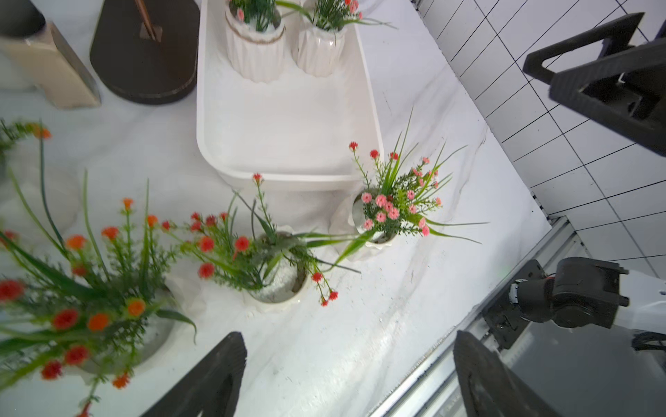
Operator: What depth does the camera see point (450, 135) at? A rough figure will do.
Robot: Approximately 53 centimetres.
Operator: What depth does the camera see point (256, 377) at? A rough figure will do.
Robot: Approximately 28 centimetres.
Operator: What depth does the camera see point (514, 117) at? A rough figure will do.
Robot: Approximately 60 centimetres.
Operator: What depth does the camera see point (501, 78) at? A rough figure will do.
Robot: Approximately 60 centimetres.
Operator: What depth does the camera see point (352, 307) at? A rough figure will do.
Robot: Approximately 34 centimetres.
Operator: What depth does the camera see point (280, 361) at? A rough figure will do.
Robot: Approximately 29 centimetres.
